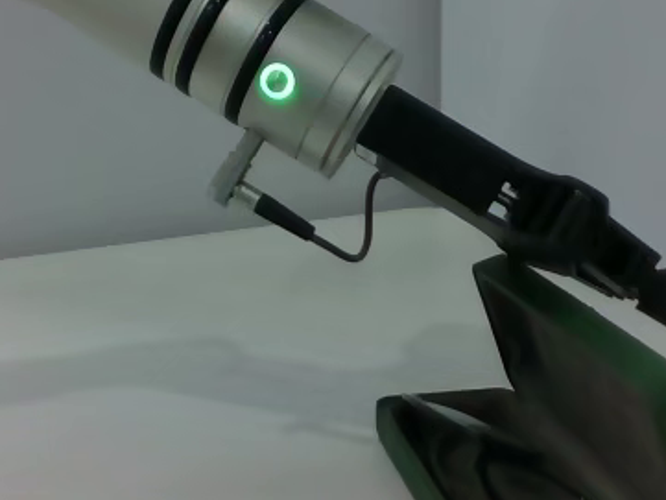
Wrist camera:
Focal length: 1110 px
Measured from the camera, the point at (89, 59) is seventy-four centimetres away.
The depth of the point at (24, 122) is seventy-two centimetres.
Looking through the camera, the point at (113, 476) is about forty-four centimetres away.
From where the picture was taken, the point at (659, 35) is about sixty-six centimetres away.
